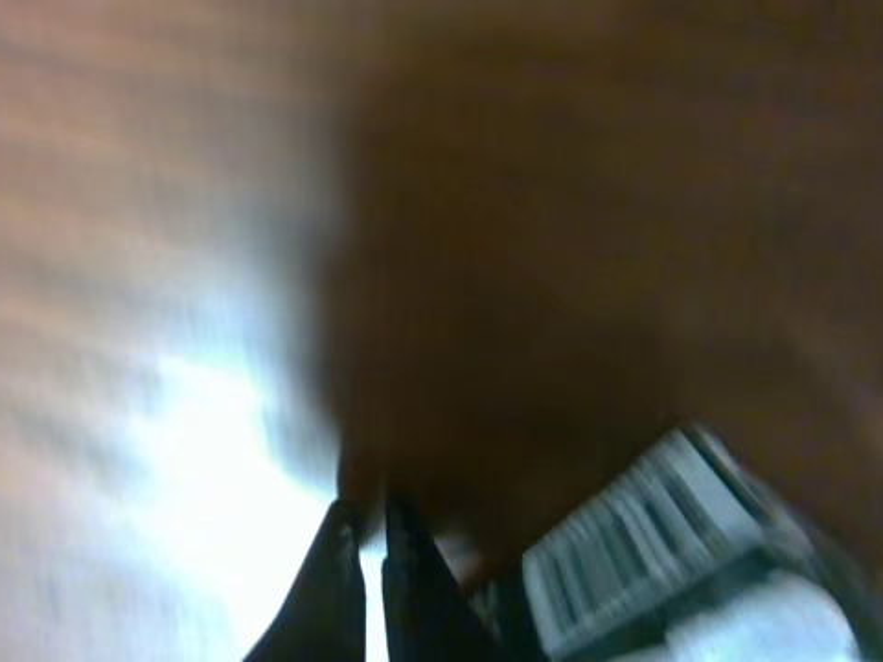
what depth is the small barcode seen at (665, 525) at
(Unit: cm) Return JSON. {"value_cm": 8.5}
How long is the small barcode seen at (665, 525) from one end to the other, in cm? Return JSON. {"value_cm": 3.3}
